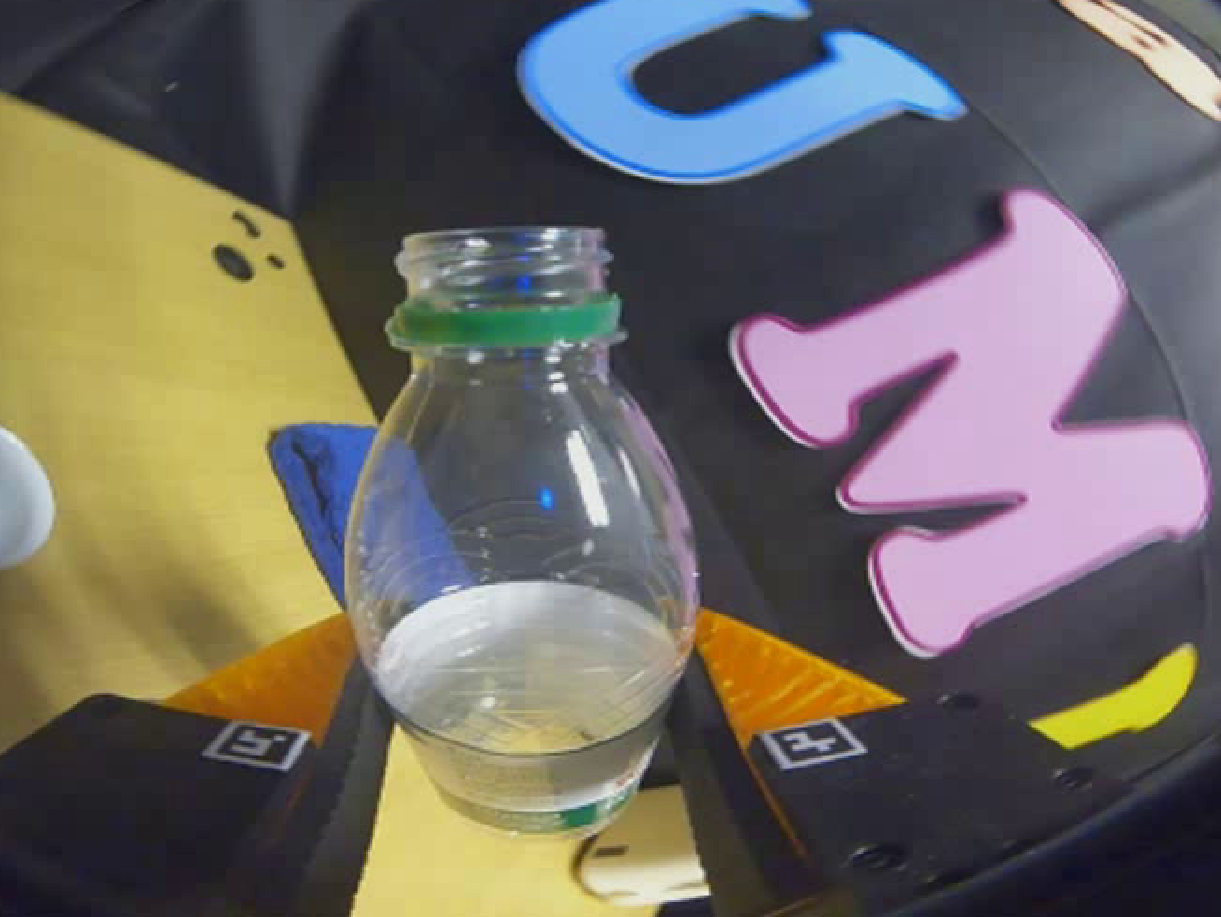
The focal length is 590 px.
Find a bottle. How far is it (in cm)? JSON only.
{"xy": [519, 559], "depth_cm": 8.7}
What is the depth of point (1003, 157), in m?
0.316
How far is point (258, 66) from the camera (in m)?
0.502
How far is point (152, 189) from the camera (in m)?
0.403
